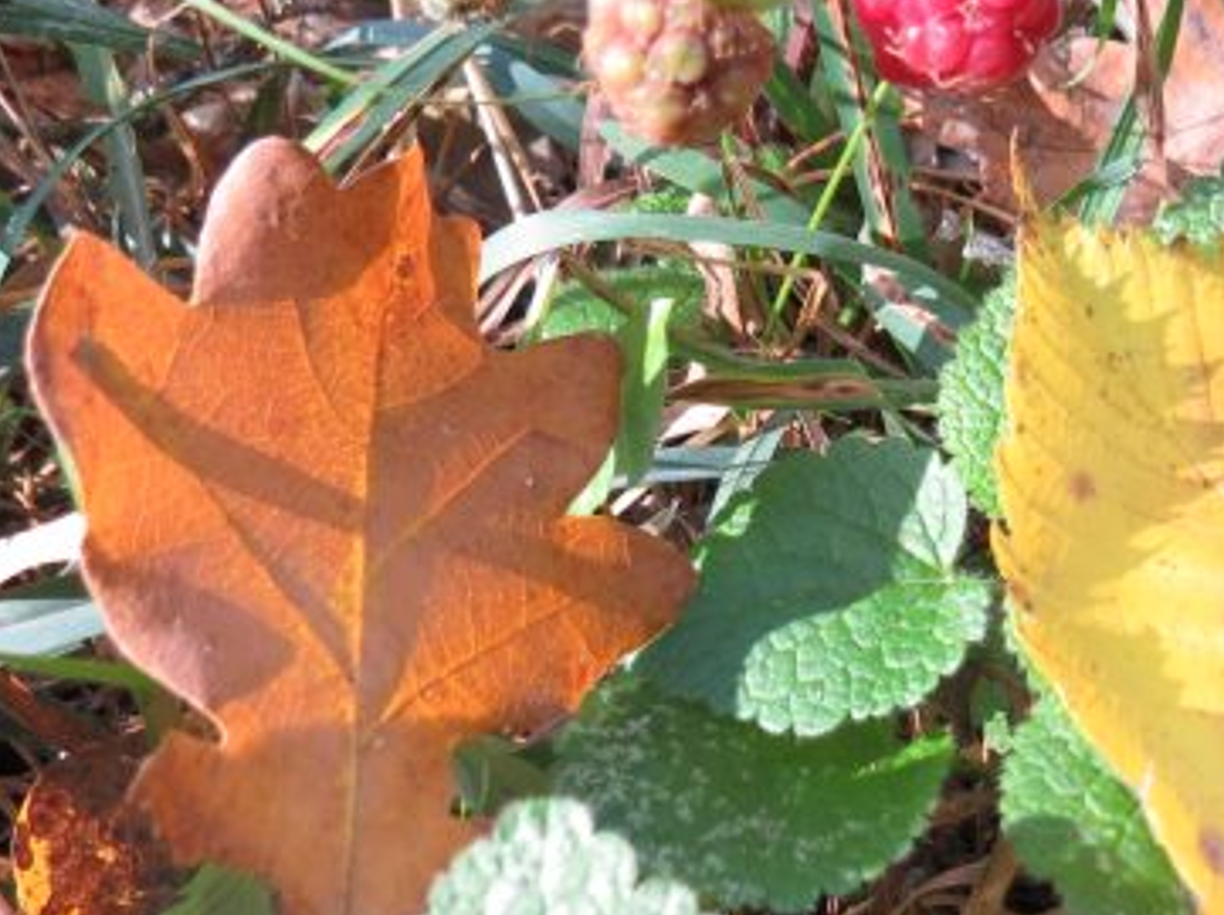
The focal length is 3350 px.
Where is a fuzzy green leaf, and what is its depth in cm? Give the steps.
Position in the image: (751, 798)
Edge pixels: (557, 767), (923, 825)
Size in the image = √((923 − 557)² + (825 − 767)²) = 371 px
Actual size ≈ 2.7 cm
Distance from the camera = focal length × actual size ÷ size in the image = 3350 × 2.7 ÷ 371 = 24.4 cm
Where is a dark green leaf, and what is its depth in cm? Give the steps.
Position in the image: (828, 591)
Edge pixels: (686, 696), (961, 489)
Size in the image = √((961 − 686)² + (696 − 489)²) = 344 px
Actual size ≈ 2.6 cm
Distance from the camera = focal length × actual size ÷ size in the image = 3350 × 2.6 ÷ 344 = 25.3 cm
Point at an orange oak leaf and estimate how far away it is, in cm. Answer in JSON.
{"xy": [333, 533], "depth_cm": 24.5}
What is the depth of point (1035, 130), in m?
0.321
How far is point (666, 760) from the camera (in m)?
0.250
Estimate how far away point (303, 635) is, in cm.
24.4
